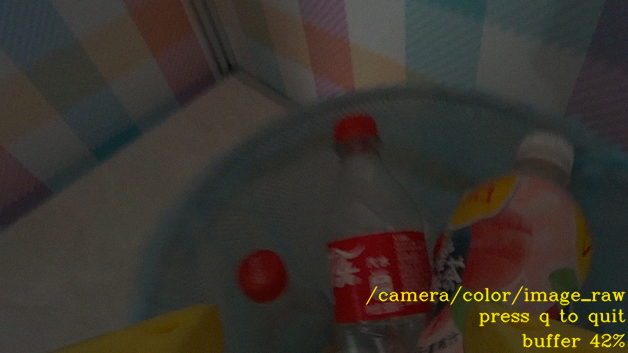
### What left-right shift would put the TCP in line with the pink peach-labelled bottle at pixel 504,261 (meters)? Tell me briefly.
That's 0.071 m to the right.

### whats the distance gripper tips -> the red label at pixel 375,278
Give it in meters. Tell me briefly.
About 0.143 m straight-line.

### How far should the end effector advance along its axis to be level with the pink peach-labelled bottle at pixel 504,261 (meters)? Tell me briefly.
That'd be 0.080 m.

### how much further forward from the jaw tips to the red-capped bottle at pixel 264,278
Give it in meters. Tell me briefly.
It's 0.128 m.

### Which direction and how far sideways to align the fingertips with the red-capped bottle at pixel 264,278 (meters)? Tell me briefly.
Looks like 0.044 m to the left.

